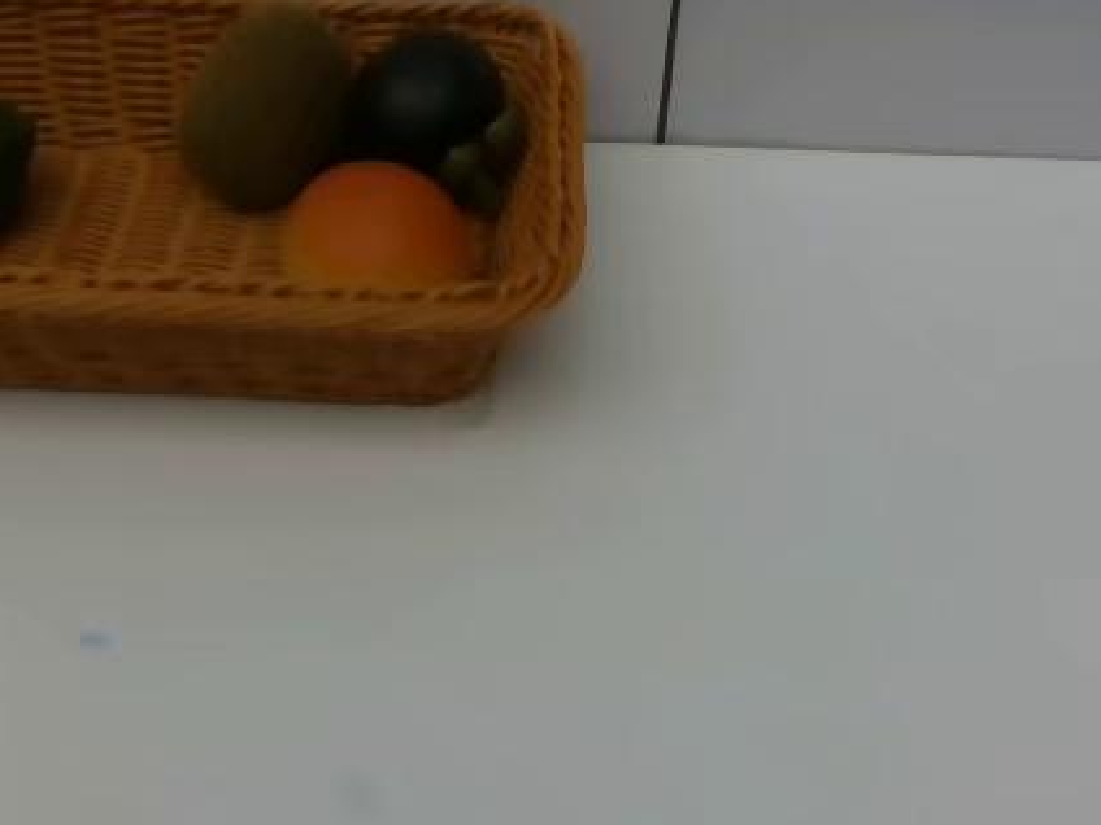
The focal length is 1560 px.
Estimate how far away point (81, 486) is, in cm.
57.6
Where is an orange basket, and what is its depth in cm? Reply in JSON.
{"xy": [128, 284], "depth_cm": 55.4}
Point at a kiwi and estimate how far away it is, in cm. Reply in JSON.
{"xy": [268, 94], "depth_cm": 65.3}
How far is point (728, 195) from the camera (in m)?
0.710
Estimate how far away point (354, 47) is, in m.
0.694
